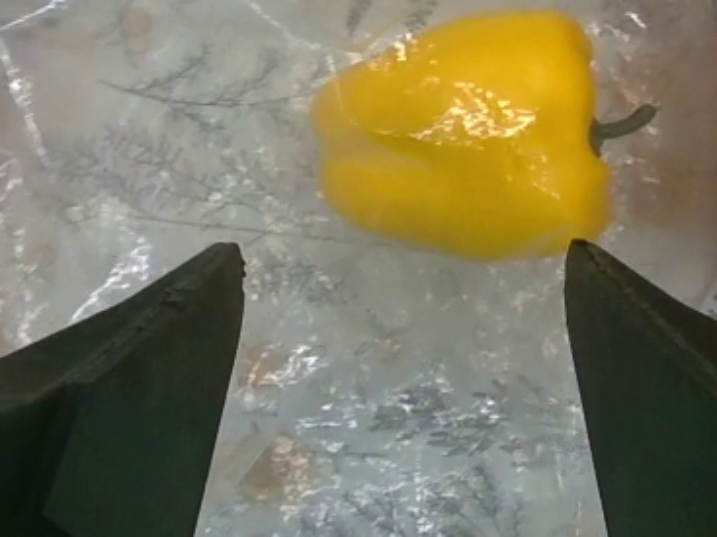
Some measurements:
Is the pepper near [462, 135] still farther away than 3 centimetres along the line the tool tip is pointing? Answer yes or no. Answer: yes
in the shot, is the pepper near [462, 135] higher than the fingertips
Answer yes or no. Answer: Yes.
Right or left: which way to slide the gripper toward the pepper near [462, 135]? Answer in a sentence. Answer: In this image, the pepper near [462, 135] sits on the gripper's right.
